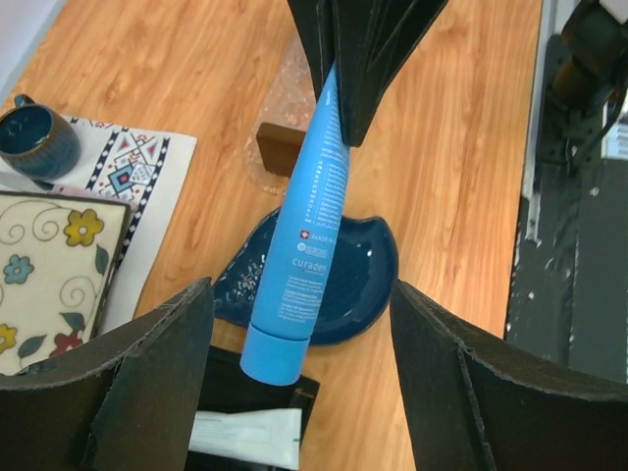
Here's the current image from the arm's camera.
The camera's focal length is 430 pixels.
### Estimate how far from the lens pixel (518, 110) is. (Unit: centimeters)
54 cm

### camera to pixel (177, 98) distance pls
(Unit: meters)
0.58 m

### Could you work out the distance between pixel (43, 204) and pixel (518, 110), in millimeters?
601 mm

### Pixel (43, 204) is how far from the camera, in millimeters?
503 mm

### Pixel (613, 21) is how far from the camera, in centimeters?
41 cm

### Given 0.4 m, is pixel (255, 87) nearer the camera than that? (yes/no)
no

